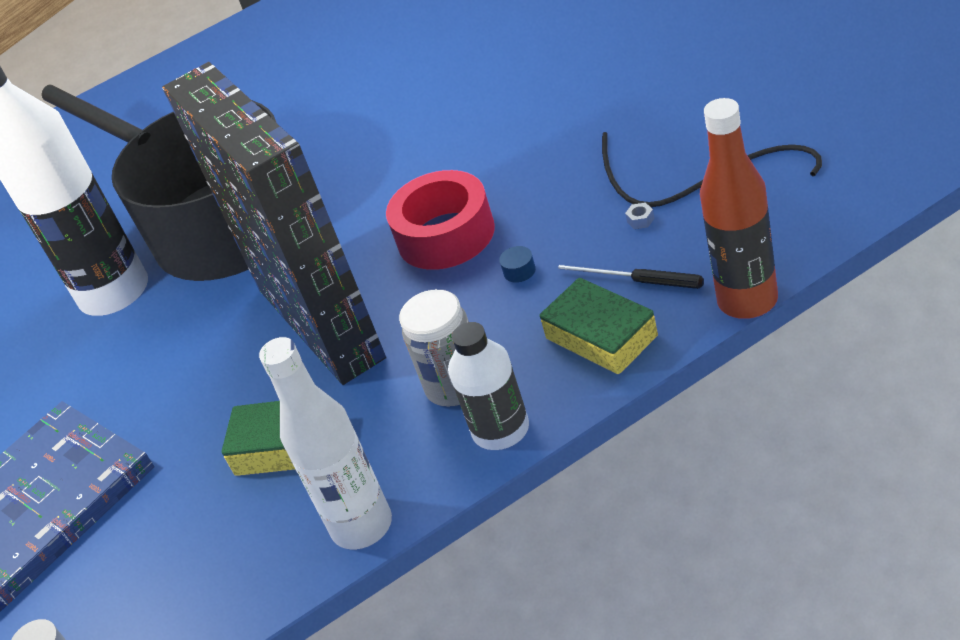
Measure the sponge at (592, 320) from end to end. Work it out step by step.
Physical size ≈ 10.4 cm
Endpoints: (553, 301), (645, 347)
Size in pixels = √((645 - 553)² + (347 - 301)²) = 103 px
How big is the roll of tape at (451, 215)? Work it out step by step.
Physical size ≈ 10.7 cm
Endpoints: (394, 237), (487, 202)
Size in pixels = √((487 - 394)² + (237 - 202)²) = 99 px
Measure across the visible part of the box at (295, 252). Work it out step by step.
Physical size ≈ 34.7 cm
Endpoints: (205, 63), (355, 377)
Size in pixels = √((355 - 205)² + (377 - 63)²) = 348 px
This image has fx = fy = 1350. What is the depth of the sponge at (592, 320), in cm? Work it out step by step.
Distance from the camera = focal length × physical size / size in pixels = 1350 × 10.4 / 103 = 136.3 cm
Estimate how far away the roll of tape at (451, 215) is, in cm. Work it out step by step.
Distance from the camera = focal length × physical size / size in pixels = 1350 × 10.7 / 99 = 145.9 cm
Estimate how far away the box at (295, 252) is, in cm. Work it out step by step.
Distance from the camera = focal length × physical size / size in pixels = 1350 × 34.7 / 348 = 134.6 cm
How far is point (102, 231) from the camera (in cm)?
149.8
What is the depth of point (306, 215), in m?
1.247
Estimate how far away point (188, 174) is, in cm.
166.8
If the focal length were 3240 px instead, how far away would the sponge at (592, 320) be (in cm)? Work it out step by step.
Distance from the camera = focal length × physical size / size in pixels = 3240 × 10.4 / 103 = 327.1 cm
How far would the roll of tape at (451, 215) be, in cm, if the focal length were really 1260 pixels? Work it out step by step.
Distance from the camera = focal length × physical size / size in pixels = 1260 × 10.7 / 99 = 136.2 cm
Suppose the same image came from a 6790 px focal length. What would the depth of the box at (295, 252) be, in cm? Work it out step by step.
Distance from the camera = focal length × physical size / size in pixels = 6790 × 34.7 / 348 = 677.0 cm
